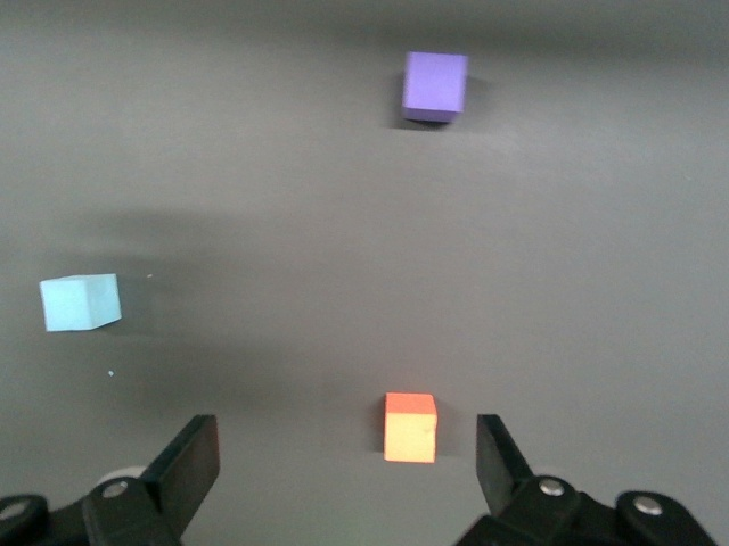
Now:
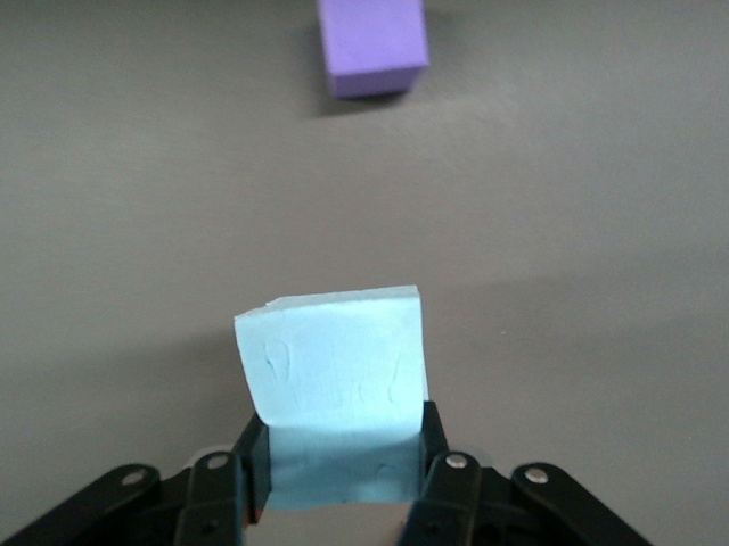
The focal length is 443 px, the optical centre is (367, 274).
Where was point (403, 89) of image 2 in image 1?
[447, 121]
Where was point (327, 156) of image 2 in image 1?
[392, 152]
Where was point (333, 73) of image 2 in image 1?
[406, 105]
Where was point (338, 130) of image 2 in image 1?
[403, 138]
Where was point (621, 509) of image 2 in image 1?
[531, 426]
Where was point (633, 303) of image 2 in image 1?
[567, 288]
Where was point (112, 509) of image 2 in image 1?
on the gripper
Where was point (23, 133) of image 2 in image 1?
[223, 103]
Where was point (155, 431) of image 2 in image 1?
[250, 295]
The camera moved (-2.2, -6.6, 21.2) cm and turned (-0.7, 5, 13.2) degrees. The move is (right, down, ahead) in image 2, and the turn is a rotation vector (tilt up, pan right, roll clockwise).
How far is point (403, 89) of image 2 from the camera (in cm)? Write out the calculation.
Match in image 1: (447, 121)
Lens distortion: small
Without the rotation = (447, 121) rotated by (0.7, -5, -13.2) degrees = (371, 106)
Disparity in x = 371 - 403 = -32 px
Pixels from centre = 371 - 367 = 4 px
Depth = (focal length * move right - pixels from centre * move ahead) / disparity = (443 * (-2.2) - 4 * 21.2) / (-32) = (-974.6 - 84.8) / (-32) = -1059.4 / (-32) = 33.1 cm
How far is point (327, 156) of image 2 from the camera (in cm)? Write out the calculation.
Match in image 1: (392, 152)
Lens distortion: small
Without the rotation = (392, 152) rotated by (0.7, -5, -13.2) degrees = (324, 148)
Disparity in y = 148 - 156 = -8 px, too small to triangulate
Depth by eye ≈ 33.8 cm
